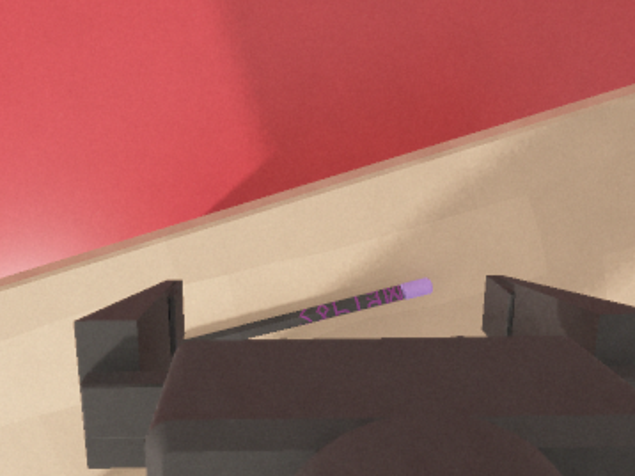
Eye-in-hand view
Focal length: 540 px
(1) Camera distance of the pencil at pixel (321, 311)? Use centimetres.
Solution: 25.7 centimetres
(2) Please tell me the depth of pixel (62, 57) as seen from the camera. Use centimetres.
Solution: 82.5 centimetres
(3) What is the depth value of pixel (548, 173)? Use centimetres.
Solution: 25.9 centimetres
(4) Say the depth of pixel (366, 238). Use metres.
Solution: 0.258 metres
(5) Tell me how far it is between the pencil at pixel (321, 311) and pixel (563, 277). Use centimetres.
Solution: 11.6 centimetres
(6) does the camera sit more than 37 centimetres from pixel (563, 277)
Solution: no
